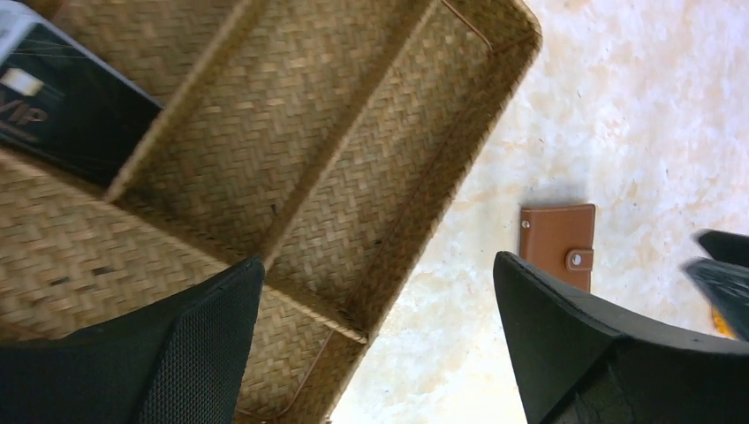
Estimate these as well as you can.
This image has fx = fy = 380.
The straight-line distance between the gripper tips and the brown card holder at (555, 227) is 259 millimeters.
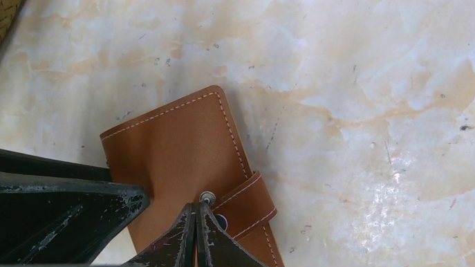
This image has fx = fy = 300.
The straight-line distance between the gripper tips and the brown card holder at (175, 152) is 31 millimeters.
